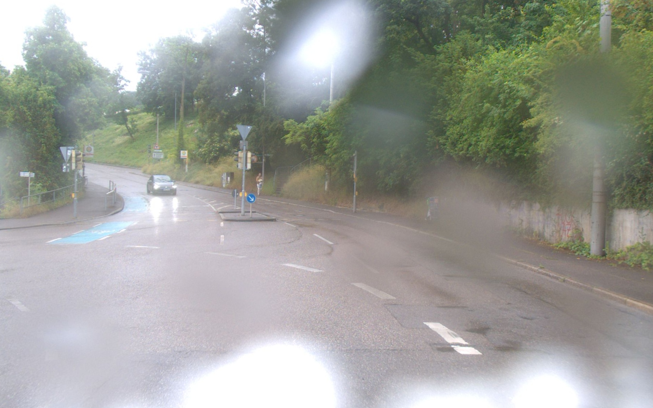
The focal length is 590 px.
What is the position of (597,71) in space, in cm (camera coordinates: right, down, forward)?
(580, -270, 1242)

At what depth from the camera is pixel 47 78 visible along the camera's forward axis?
114 ft

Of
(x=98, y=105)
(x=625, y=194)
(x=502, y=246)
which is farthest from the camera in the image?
(x=98, y=105)

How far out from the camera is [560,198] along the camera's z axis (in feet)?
53.6

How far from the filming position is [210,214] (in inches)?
1213

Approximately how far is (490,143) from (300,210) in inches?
705

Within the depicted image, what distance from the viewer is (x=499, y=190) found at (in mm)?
21018

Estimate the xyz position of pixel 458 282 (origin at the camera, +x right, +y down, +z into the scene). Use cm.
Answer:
(237, 135, 1054)

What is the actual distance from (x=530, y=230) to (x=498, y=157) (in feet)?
8.19

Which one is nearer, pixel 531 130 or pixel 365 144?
pixel 531 130

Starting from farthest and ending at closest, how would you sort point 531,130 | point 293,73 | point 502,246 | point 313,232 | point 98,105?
point 293,73, point 98,105, point 313,232, point 531,130, point 502,246

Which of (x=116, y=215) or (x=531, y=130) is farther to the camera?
(x=116, y=215)

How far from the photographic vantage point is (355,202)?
3708 cm

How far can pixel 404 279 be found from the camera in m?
10.8

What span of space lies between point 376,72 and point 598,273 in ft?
70.3

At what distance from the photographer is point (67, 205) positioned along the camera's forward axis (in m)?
34.0

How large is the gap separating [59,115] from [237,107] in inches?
704

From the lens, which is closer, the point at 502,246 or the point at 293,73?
the point at 502,246

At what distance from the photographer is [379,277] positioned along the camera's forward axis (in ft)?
36.6

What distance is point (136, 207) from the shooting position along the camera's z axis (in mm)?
34838

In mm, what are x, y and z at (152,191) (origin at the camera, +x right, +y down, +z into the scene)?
(-13440, -910, 45512)

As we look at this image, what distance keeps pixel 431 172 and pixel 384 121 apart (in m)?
3.11

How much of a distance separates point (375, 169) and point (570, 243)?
18889mm
